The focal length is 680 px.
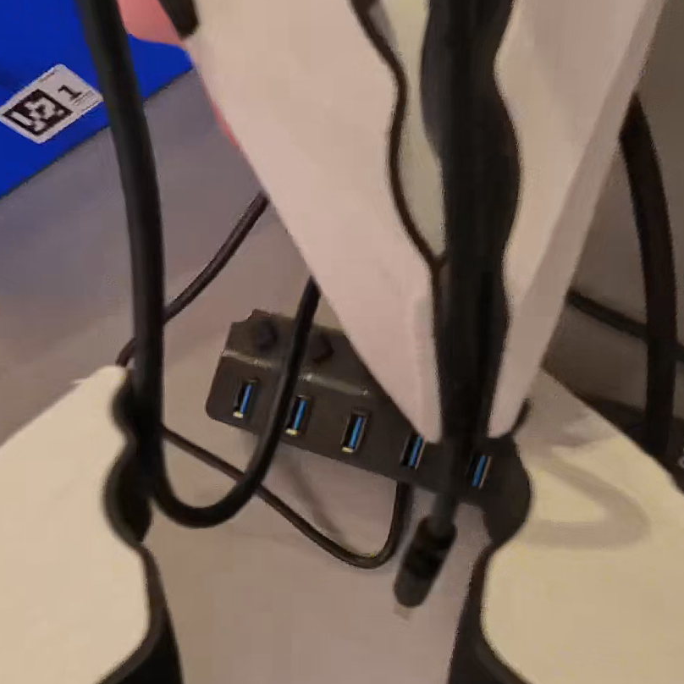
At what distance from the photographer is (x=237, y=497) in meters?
0.17

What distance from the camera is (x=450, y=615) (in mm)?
238

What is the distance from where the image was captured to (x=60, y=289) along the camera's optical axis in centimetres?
33.1

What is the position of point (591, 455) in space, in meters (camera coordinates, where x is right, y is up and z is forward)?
(0.036, -0.018, 0.100)

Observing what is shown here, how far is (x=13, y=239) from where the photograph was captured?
349mm

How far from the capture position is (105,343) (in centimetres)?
31.6

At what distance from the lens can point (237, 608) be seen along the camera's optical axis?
26.5 cm

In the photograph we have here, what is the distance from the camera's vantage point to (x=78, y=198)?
1.113 ft

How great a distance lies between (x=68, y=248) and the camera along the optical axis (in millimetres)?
335

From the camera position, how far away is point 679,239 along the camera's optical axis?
0.797 ft
